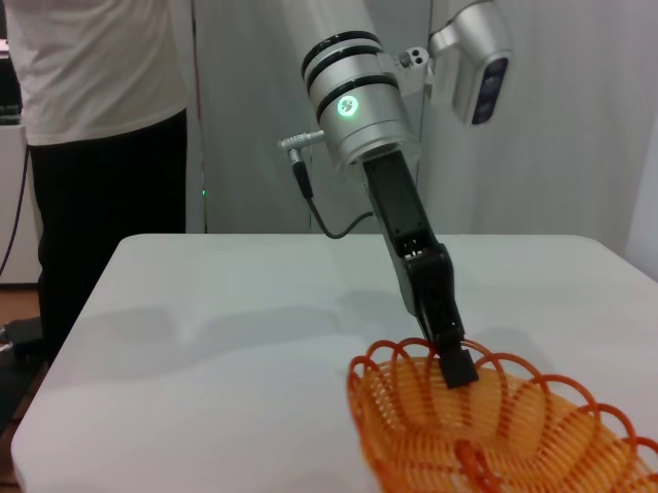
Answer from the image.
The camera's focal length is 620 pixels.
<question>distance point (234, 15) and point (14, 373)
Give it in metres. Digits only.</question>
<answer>0.985</answer>
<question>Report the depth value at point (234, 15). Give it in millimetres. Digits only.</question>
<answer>1439</answer>
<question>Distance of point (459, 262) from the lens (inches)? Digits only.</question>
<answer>28.3</answer>
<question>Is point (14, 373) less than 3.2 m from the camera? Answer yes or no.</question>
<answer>Yes</answer>
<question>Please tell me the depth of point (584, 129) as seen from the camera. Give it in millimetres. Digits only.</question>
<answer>905</answer>
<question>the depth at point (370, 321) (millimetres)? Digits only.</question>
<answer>584</answer>
